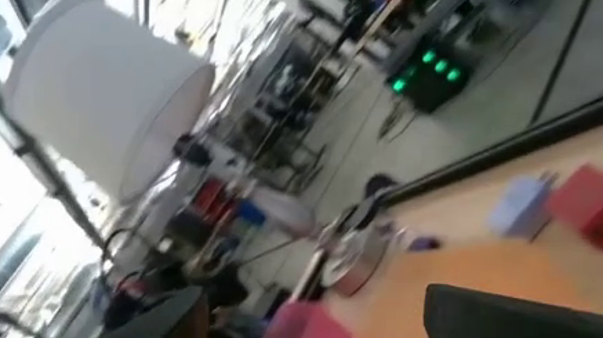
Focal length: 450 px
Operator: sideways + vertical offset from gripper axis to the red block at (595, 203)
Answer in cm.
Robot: 21.3cm to the right, 3.7cm down
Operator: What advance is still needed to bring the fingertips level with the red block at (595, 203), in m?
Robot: Around 0.206m
